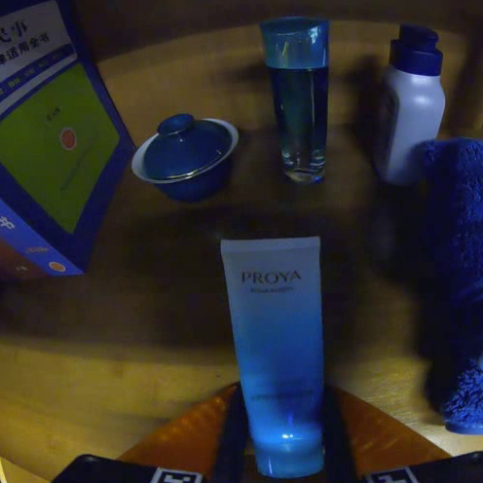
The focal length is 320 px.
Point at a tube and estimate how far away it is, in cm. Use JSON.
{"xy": [293, 437], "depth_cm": 11.8}
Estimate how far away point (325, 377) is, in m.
0.160
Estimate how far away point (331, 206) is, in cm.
22.7
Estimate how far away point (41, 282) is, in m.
0.213
